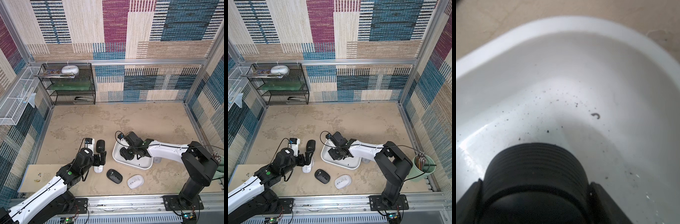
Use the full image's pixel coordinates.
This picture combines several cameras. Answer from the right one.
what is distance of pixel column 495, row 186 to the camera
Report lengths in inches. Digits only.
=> 2.9
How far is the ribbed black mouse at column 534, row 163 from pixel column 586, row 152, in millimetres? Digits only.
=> 56
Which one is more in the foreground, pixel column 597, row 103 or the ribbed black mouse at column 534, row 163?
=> ribbed black mouse at column 534, row 163
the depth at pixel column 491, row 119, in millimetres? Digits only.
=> 119
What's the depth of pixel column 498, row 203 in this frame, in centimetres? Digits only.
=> 7.0
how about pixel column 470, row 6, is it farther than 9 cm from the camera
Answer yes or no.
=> yes
